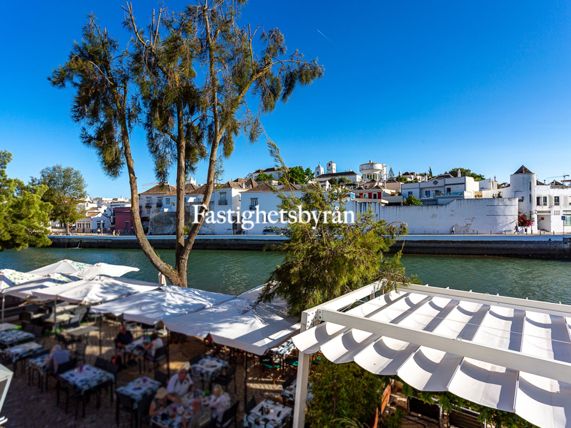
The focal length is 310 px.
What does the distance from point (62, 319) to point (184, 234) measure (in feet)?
13.0

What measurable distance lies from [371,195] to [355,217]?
42.8 meters

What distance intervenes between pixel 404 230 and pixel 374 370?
11.5ft

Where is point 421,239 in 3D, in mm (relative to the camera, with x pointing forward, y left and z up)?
(30997, -13205, -2461)

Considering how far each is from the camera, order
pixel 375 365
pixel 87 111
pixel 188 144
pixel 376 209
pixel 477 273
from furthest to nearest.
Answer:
pixel 376 209, pixel 477 273, pixel 188 144, pixel 87 111, pixel 375 365

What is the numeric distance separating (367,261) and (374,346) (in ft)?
6.34

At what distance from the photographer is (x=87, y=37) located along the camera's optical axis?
24.4ft

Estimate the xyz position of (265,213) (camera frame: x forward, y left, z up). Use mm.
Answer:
(39582, 2641, 13)

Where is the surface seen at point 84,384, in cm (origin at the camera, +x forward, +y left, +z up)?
(445, 293, -249)

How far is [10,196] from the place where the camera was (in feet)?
40.1

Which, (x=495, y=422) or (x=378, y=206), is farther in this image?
(x=378, y=206)

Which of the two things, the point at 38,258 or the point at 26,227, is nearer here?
the point at 26,227

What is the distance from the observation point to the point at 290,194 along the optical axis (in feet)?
18.3

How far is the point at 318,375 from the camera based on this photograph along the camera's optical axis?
4.12 m

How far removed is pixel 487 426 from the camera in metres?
3.84

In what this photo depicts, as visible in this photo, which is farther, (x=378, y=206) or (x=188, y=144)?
(x=378, y=206)

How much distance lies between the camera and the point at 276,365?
566cm

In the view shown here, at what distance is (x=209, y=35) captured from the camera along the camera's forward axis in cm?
778

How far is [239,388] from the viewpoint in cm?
492

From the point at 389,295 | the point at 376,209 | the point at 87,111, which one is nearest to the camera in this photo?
the point at 389,295

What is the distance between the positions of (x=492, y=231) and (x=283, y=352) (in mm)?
36038

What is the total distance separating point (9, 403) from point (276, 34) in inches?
357

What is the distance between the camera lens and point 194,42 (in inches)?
300
